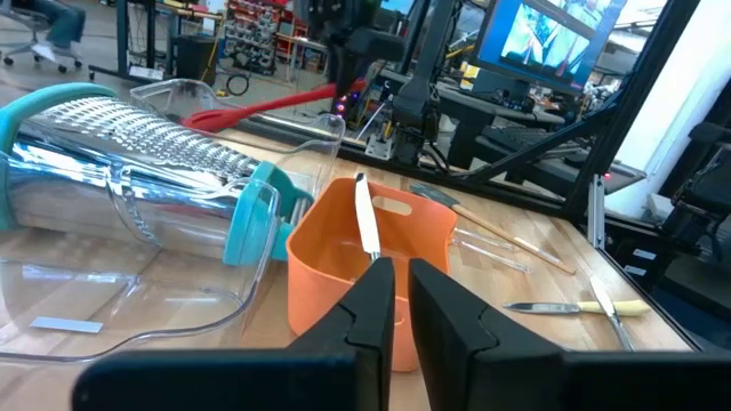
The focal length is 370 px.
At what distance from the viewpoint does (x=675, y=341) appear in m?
0.44

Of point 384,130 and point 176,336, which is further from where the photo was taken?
point 384,130

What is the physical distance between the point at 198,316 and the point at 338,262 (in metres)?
0.15

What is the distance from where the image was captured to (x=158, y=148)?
0.33m

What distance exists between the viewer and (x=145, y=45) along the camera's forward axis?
10.740 feet

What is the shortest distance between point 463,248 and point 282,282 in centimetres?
27.5

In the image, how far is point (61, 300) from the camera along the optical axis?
0.28m

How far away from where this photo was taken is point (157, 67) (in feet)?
10.10

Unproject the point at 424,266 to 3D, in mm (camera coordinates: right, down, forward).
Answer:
(15, 15, 99)

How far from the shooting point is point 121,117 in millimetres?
348

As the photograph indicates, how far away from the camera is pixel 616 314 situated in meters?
0.46

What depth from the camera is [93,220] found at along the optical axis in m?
0.31

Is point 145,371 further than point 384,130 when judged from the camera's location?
No

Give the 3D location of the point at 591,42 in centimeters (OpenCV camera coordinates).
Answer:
(70.1, -52.4, 115.4)

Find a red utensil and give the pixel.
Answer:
[268, 105]

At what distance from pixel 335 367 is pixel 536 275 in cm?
53.7

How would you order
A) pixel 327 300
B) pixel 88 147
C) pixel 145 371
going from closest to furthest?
1. pixel 145 371
2. pixel 327 300
3. pixel 88 147

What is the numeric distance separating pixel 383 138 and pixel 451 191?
184 millimetres
